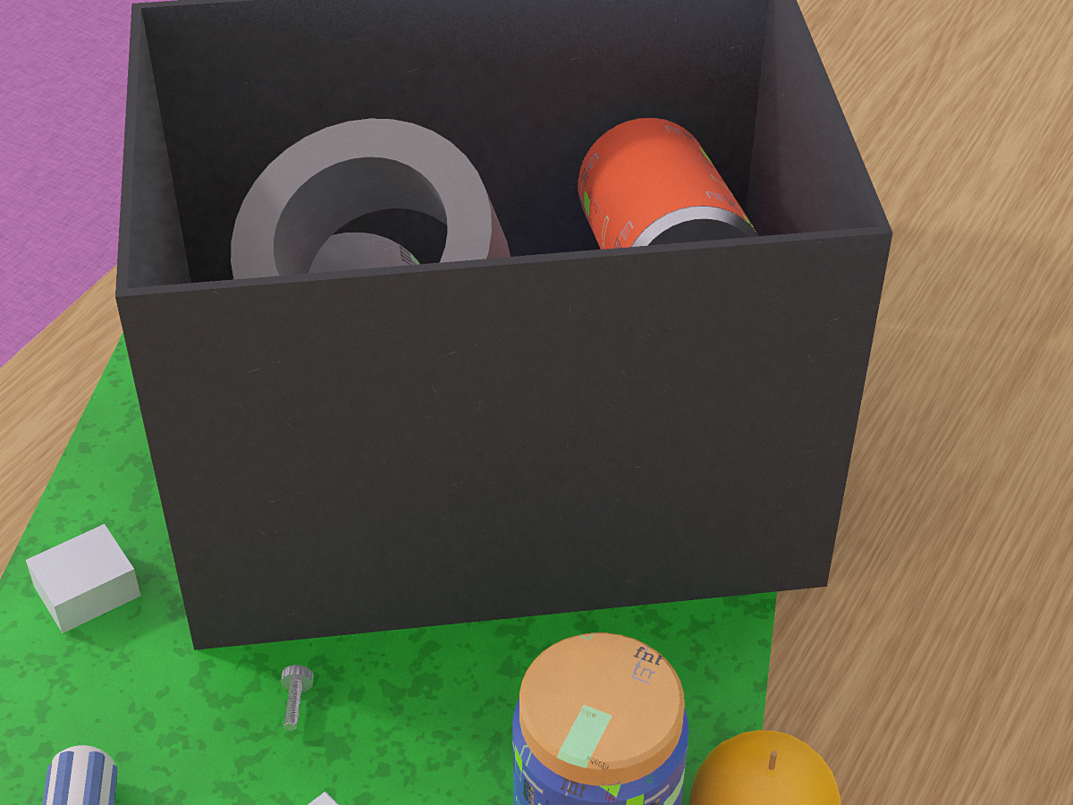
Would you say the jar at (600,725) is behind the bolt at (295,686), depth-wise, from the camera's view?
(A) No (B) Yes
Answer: (A) No
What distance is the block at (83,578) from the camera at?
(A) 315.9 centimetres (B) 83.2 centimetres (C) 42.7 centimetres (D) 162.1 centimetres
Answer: (B) 83.2 centimetres
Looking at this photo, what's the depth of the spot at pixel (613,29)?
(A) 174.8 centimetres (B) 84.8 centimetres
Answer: (B) 84.8 centimetres
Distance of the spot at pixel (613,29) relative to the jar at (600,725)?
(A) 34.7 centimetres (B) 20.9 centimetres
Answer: (A) 34.7 centimetres
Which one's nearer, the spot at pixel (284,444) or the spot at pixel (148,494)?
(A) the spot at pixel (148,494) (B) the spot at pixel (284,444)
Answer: (B) the spot at pixel (284,444)
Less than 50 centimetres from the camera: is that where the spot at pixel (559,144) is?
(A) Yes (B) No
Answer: (B) No
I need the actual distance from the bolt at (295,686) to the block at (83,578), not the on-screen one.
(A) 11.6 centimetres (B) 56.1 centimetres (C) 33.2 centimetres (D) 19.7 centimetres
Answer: (A) 11.6 centimetres
